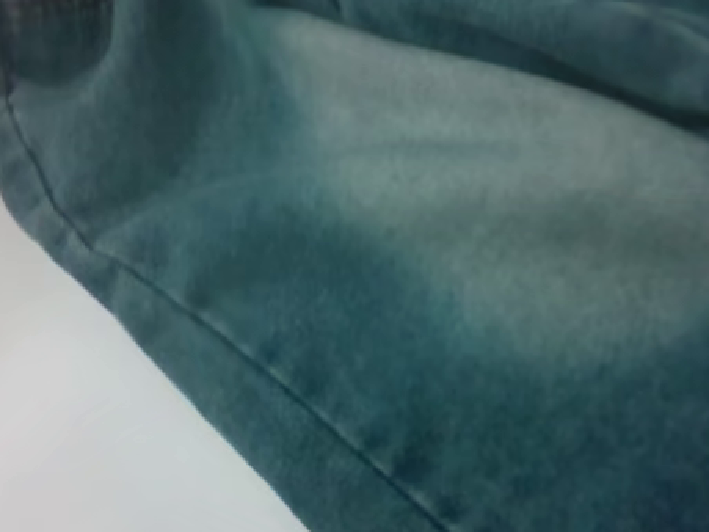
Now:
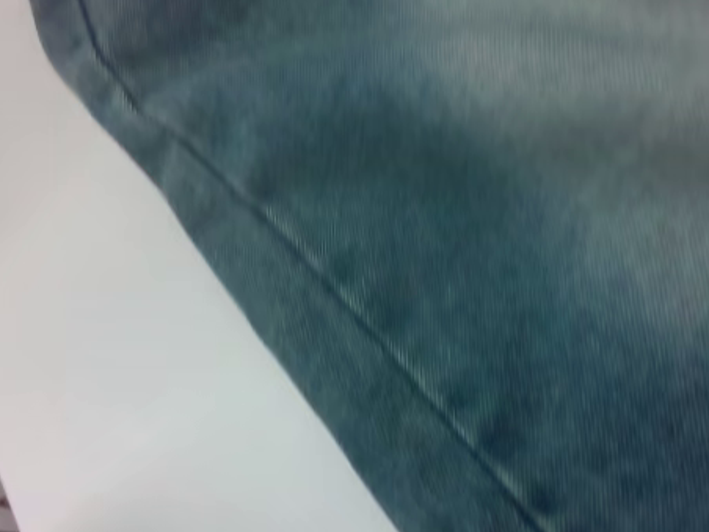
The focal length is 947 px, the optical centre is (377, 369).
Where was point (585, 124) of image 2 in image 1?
[449, 210]
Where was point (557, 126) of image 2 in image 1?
[428, 214]
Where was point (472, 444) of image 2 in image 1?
[388, 473]
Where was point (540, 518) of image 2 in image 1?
[450, 524]
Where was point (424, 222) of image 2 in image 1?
[333, 304]
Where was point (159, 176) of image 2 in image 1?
[110, 300]
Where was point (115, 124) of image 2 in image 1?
[71, 264]
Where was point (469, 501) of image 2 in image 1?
[393, 524]
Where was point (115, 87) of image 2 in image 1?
[70, 231]
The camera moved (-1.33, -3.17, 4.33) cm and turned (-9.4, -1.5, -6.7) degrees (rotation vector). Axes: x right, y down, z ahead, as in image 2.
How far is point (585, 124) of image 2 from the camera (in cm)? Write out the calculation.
Match in image 1: (449, 210)
Lens distortion: small
Without the rotation = (449, 210) rotated by (9.4, 1.5, 6.7) degrees = (506, 56)
Parallax in x = 506 − 585 = -79 px
Pixels from centre = 506 − 377 = 129 px
Depth = (focal length × move right − pixels from centre × move ahead) / parallax = (947 × (-1.33) − 129 × 4.33) / (-79) = (-1259.51 − 558.57) / (-79) = -1818.08 / (-79) = 23.0 cm
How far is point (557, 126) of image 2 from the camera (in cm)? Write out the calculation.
Match in image 1: (428, 214)
Lens distortion: small
Without the rotation = (428, 214) rotated by (9.4, 1.5, 6.7) degrees = (483, 57)
Parallax in x = 483 − 557 = -74 px
Pixels from centre = 483 − 377 = 106 px
Depth = (focal length × move right − pixels from centre × move ahead) / parallax = (947 × (-1.33) − 106 × 4.33) / (-74) = (-1259.51 − 458.98) / (-74) = -1718.49 / (-74) = 23.2 cm
